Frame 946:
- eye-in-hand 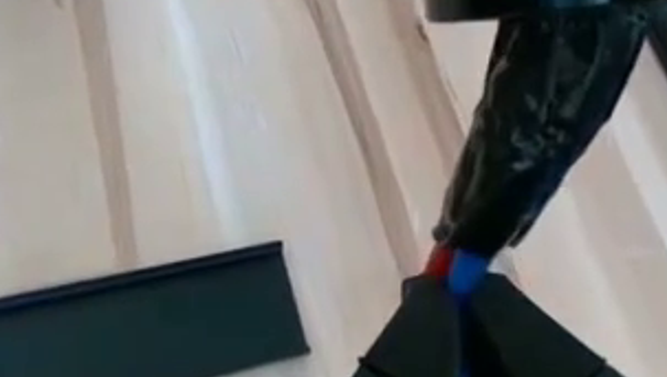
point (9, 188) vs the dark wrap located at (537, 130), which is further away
Point (9, 188).

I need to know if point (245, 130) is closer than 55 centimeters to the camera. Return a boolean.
True

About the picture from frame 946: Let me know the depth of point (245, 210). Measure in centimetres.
32.8 centimeters.

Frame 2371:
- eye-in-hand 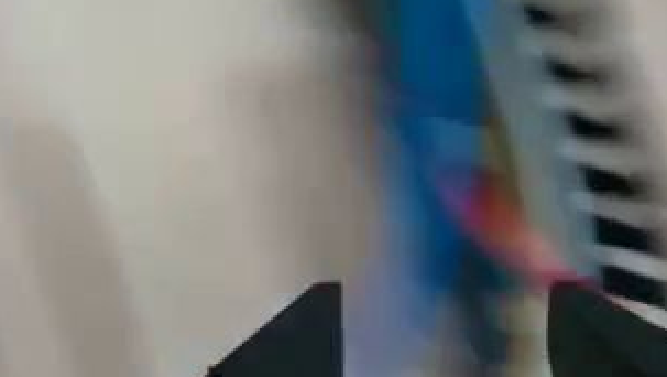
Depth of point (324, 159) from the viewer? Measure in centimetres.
18.5 centimeters.

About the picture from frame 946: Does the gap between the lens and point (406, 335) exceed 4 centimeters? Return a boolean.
True

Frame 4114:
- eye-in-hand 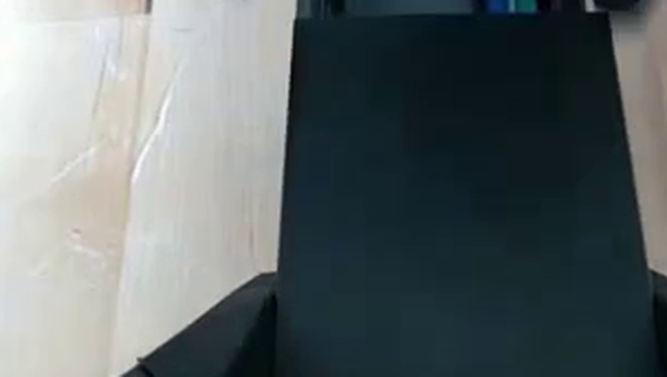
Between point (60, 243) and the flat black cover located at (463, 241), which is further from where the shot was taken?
Point (60, 243).

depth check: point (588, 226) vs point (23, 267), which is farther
Point (23, 267).

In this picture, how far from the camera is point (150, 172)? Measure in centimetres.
16.1 centimeters.

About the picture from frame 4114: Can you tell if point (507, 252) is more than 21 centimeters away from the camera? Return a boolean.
False

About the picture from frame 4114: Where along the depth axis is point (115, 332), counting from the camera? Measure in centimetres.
14.6 centimeters.

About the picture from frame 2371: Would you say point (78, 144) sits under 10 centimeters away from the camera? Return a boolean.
False

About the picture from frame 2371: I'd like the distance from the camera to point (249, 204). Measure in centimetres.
18.1 centimeters.

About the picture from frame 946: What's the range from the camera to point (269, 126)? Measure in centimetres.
34.9 centimeters.

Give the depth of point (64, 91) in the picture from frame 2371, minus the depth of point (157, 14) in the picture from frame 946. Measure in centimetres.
-19.0 centimeters.

